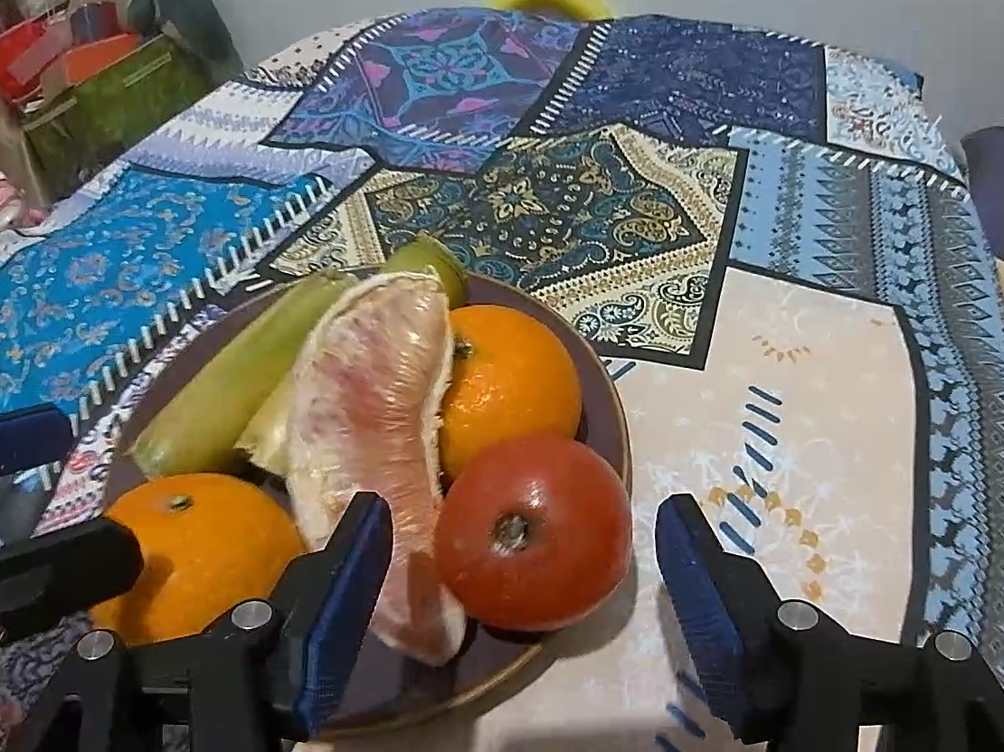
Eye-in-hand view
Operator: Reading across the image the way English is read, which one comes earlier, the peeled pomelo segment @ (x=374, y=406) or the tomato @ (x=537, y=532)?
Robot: the peeled pomelo segment
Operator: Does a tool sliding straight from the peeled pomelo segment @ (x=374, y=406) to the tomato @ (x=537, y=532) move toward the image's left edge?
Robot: no
